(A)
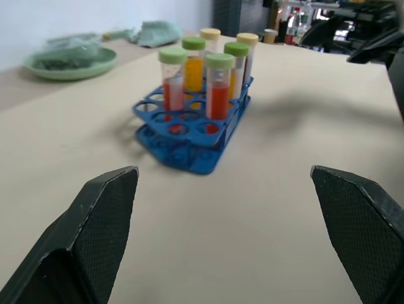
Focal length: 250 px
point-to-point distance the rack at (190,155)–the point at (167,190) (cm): 4.8
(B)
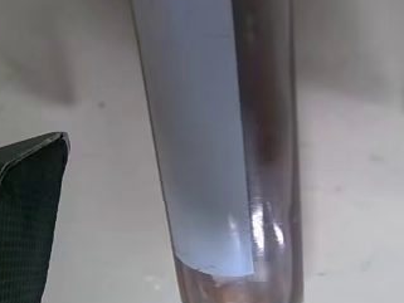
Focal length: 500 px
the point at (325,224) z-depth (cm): 12.2
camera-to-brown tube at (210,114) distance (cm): 8.2
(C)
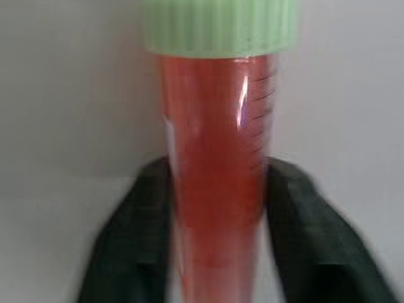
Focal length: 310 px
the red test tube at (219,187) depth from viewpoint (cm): 8.3
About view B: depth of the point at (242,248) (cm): 9.7
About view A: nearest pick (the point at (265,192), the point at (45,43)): point at (265,192)
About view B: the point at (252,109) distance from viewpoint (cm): 8.2
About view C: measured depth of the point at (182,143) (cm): 8.1
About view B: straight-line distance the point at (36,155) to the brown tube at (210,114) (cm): 3.1
